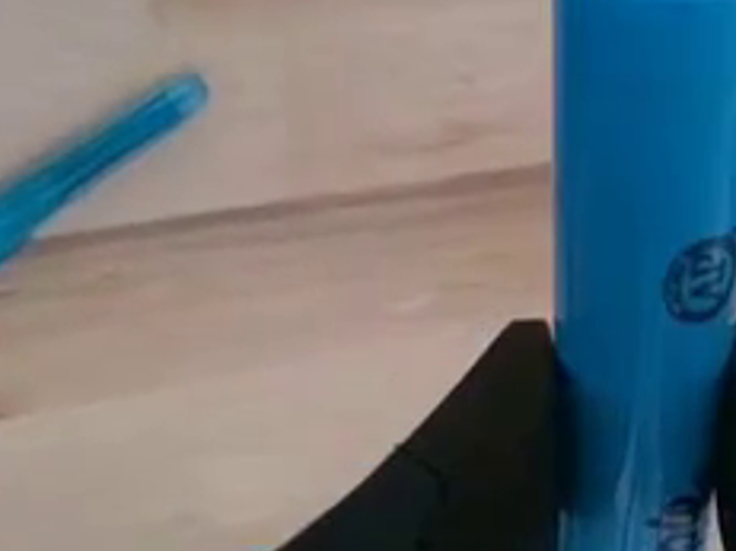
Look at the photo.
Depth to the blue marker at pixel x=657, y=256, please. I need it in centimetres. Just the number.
8
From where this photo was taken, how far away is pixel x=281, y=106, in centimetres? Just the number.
27
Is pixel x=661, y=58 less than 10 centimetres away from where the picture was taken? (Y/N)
Y
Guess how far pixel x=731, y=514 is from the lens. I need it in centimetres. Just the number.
9
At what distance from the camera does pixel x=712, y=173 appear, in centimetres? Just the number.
8
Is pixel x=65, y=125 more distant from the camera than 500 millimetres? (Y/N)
N
